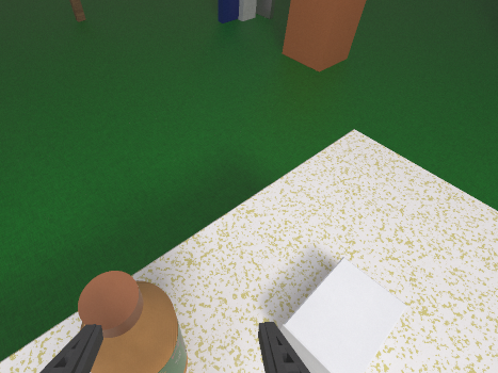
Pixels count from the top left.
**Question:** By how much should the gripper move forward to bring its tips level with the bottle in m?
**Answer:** 0.033

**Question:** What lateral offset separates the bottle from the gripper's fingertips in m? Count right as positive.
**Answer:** -0.029

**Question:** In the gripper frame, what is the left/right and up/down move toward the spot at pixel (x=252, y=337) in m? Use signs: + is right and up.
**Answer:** [+0.050, -0.133]

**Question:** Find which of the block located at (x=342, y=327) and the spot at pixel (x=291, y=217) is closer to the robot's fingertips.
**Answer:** block located at (x=342, y=327)

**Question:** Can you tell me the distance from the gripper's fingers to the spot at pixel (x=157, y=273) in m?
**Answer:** 0.211

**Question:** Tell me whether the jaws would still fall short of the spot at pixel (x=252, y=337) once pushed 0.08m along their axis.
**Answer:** yes

